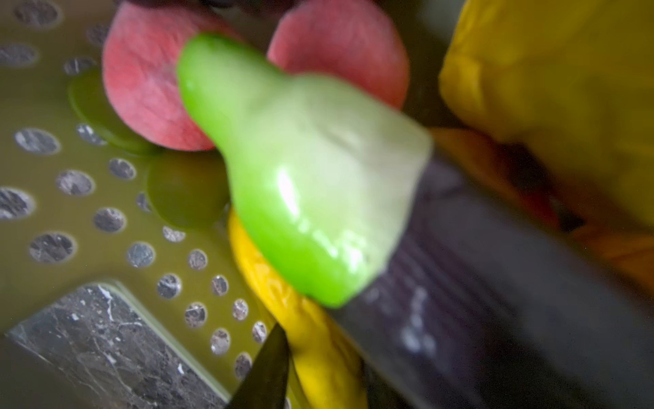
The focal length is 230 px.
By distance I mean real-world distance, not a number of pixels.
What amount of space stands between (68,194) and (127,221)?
20 mm

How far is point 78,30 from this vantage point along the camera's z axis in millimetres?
83

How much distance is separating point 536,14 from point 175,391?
0.281m

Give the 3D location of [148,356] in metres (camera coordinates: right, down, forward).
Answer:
(-0.135, 0.109, 0.173)

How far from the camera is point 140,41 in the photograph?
64mm

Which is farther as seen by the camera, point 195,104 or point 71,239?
point 71,239

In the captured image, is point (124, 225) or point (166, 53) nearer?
point (166, 53)

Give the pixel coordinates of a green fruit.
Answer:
(300, 169)

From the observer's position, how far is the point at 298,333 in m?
0.076

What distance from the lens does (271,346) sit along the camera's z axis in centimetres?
7.6

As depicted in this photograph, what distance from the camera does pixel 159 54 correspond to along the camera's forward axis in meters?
0.065

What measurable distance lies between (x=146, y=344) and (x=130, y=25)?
19.4cm

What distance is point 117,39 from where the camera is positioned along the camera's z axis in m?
0.066

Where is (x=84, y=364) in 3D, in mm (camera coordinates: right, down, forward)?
(-200, 125, 189)

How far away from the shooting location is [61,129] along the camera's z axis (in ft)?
0.276

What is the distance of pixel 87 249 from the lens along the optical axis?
0.089 m

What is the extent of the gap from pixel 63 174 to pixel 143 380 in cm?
18.3

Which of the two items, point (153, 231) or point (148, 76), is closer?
point (148, 76)
